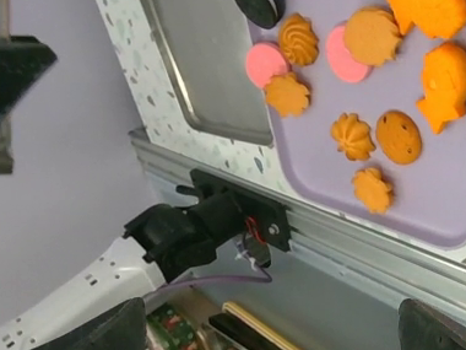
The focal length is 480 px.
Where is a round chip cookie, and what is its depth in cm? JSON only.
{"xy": [397, 135], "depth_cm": 37.1}
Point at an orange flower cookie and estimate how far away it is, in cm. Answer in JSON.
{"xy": [286, 92], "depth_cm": 42.8}
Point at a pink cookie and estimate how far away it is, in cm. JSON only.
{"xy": [346, 68], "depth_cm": 37.4}
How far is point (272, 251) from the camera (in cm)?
65.3
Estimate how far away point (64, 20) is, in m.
0.695
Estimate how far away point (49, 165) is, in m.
0.754
